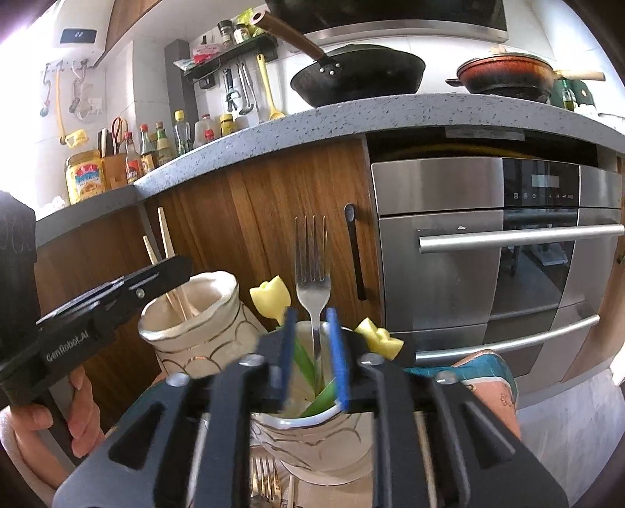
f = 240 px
The z-distance from the camera to the steel oven at pixel (500, 254) is 286 millimeters.
The silver fork at pixel (313, 285) appears at a camera distance of 158 millimeters.
Pixel (237, 436) sits 46 millimeters from the camera.
Pixel (421, 124) is at a depth of 232 millimeters.
